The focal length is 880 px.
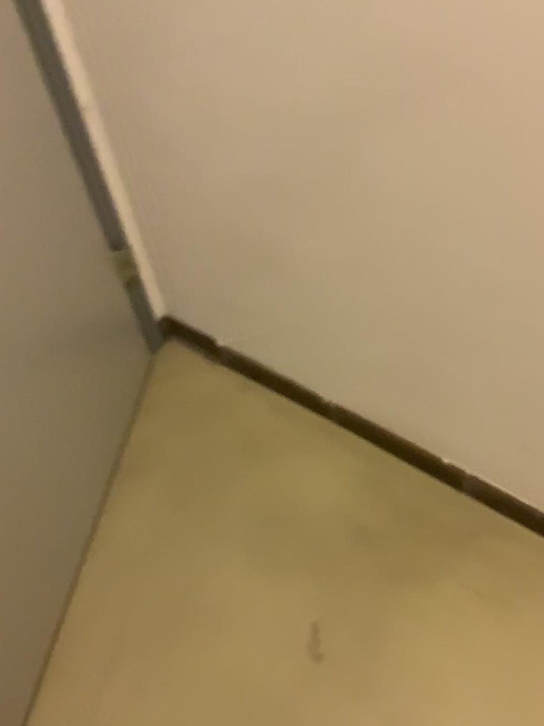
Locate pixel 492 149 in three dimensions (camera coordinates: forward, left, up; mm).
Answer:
(870, -217, 210)

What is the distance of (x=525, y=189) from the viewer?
0.88m

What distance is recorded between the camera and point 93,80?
4.02ft

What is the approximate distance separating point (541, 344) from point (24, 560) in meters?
0.75

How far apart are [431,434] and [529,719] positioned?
1.41ft

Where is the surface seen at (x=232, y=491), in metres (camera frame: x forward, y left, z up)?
(1.45, 0.07, -0.21)

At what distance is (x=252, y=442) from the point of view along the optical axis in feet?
4.94

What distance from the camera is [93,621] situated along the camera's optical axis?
134cm

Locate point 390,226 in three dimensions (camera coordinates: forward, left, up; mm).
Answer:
(1052, -142, 162)

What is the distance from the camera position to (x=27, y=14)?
3.75ft

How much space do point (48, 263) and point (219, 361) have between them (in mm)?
453

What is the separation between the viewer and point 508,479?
1.31 metres

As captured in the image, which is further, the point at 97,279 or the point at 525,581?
the point at 97,279

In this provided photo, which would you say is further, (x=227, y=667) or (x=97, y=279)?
(x=97, y=279)

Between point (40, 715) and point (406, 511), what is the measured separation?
626mm

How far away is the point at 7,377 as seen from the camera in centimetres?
113

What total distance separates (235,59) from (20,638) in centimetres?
81

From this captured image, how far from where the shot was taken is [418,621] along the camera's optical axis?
4.18ft

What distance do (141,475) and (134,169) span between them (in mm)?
506

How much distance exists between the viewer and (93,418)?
1.41 metres
